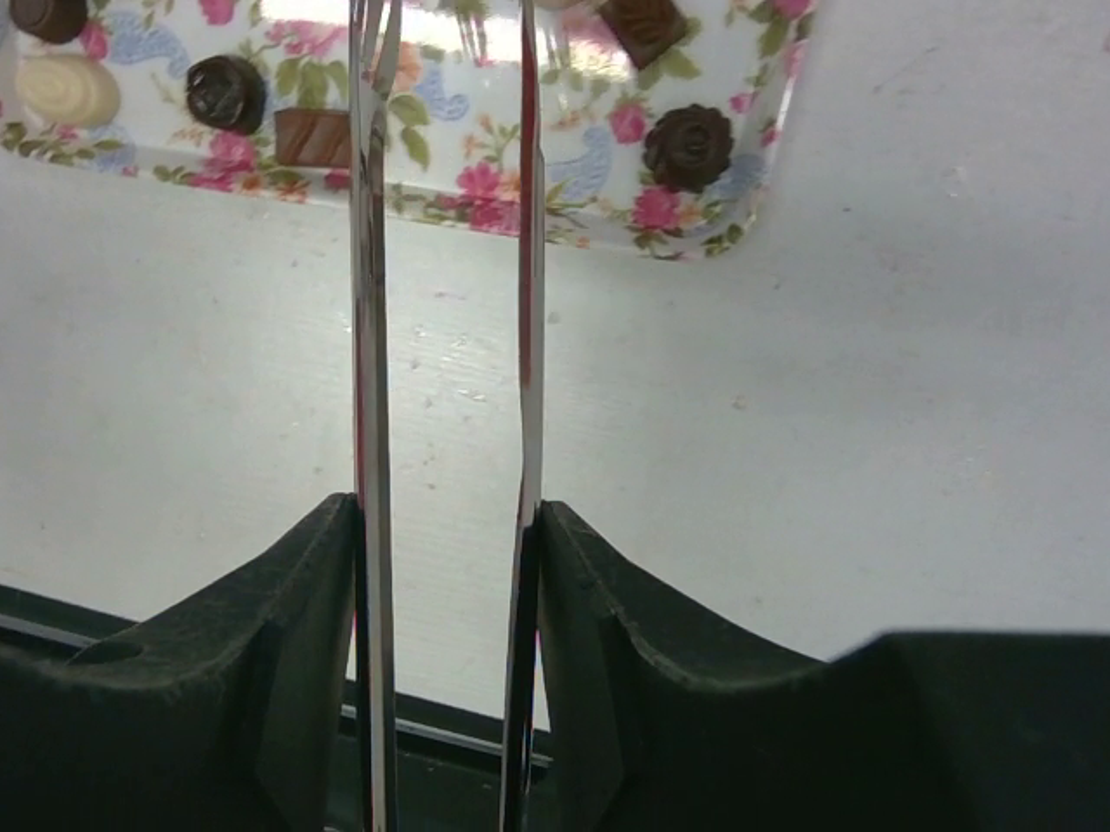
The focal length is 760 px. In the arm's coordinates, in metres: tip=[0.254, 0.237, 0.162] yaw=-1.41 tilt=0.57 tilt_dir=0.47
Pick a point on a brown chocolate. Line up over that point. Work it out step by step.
Brown chocolate: pixel (314, 134)
Where the gripper would land: (527, 333)
Error right in the picture ≈ -0.075 m
Error up in the picture ≈ 0.072 m
Picture right, in the arm's axes = (cos(yaw), sin(yaw)) = (cos(-1.41), sin(-1.41)) = (0.160, -0.987)
Picture up, in the arm's axes = (-sin(yaw), cos(yaw)) = (0.987, 0.160)
Move = error right × picture right + error up × picture up = -0.075 × (0.160, -0.987) + 0.072 × (0.987, 0.160) = (0.059, 0.086) m
New position = tip + move = (0.254, 0.237) + (0.059, 0.086) = (0.313, 0.323) m
Distance to move = √(0.059² + 0.086²) = 0.104 m
Lined up before moving (within 0.02 m)? 0.104 ≥ 0.02, so no
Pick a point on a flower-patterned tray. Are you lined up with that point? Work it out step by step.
Flower-patterned tray: pixel (727, 70)
Where the gripper would land: (527, 333)
Error right in the picture ≈ 0.065 m
Error up in the picture ≈ 0.093 m
Picture right, in the arm's axes = (cos(yaw), sin(yaw)) = (cos(-1.41), sin(-1.41)) = (0.160, -0.987)
Picture up, in the arm's axes = (-sin(yaw), cos(yaw)) = (0.987, 0.160)
Move = error right × picture right + error up × picture up = 0.065 × (0.160, -0.987) + 0.093 × (0.987, 0.160) = (0.102, -0.049) m
New position = tip + move = (0.254, 0.237) + (0.102, -0.049) = (0.356, 0.188) m
Distance to move = √(0.102² + (-0.049)²) = 0.113 m
Lined up (within 0.02 m)? 0.113 ≥ 0.02, so no
